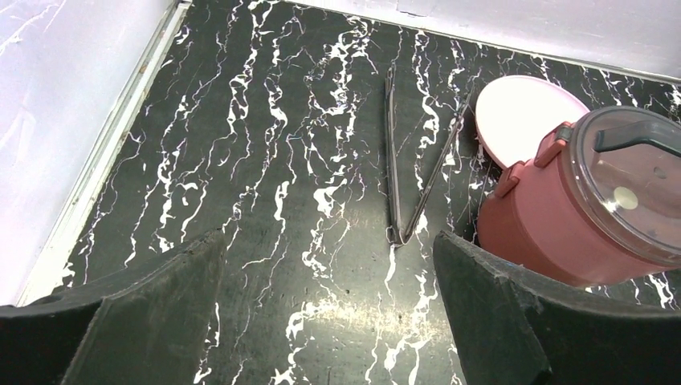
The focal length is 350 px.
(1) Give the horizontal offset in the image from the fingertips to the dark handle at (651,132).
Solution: Right by 0.240 meters.
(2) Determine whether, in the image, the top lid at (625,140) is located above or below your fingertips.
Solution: Above.
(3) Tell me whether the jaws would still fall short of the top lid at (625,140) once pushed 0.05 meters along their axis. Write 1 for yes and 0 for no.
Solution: 1
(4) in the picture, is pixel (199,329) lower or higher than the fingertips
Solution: Lower.
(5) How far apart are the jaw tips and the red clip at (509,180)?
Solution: Roughly 0.277 meters.
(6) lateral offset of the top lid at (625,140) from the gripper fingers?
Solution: Right by 0.225 meters.
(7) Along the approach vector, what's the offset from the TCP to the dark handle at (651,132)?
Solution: Roughly 0.119 meters.
